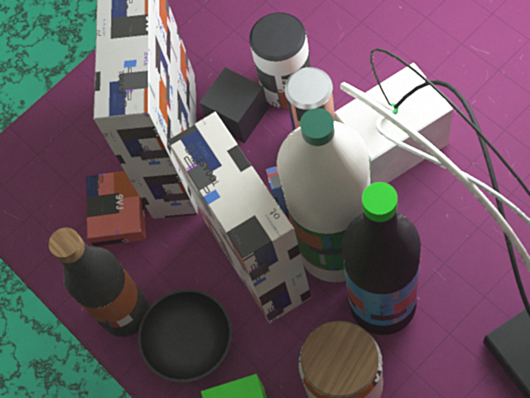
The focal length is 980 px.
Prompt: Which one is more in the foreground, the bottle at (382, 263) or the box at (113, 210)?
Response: the bottle

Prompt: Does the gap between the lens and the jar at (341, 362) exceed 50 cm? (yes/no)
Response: yes

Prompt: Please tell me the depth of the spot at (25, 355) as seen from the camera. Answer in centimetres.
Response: 201.3 cm

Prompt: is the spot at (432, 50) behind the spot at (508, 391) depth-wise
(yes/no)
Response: yes

